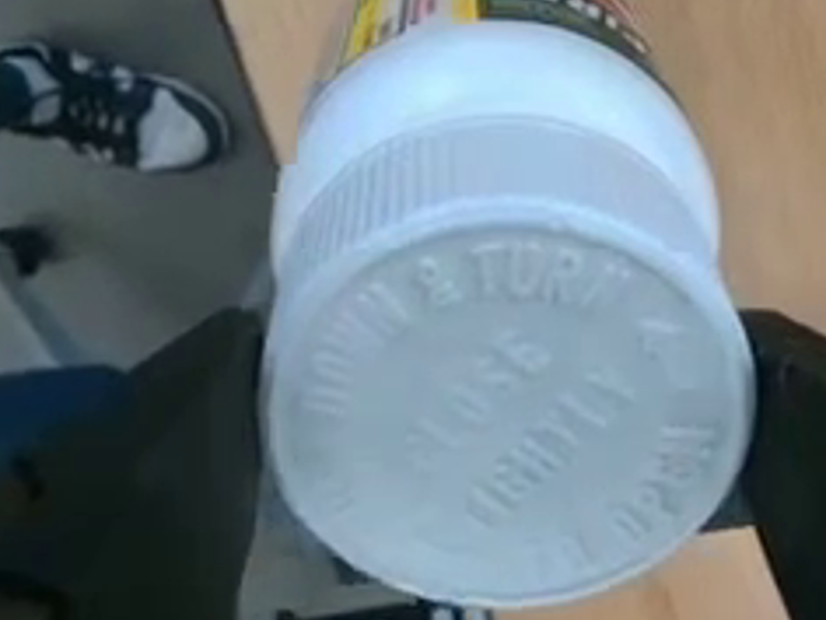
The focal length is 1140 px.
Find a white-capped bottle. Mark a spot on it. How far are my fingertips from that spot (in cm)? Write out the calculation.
Where the fingertips would meet: pixel (511, 352), depth: about 10.9 cm
White-capped bottle: pixel (495, 394), depth: about 9.7 cm
Forward = object depth - fingertip depth = 9.7 - 10.9 = -1.2 cm
Right of the fingertips: about -0.3 cm
Down from the fingertips: about 0.2 cm
Straight-line distance = sqrt(forward^2 + right^2 + down^2) = sqrt((-1.2)^2 + (-0.3)^2 + 0.2^2) = 1.3 cm
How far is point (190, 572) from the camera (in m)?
0.08
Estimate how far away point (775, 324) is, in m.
0.10
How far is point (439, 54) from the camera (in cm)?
11.6
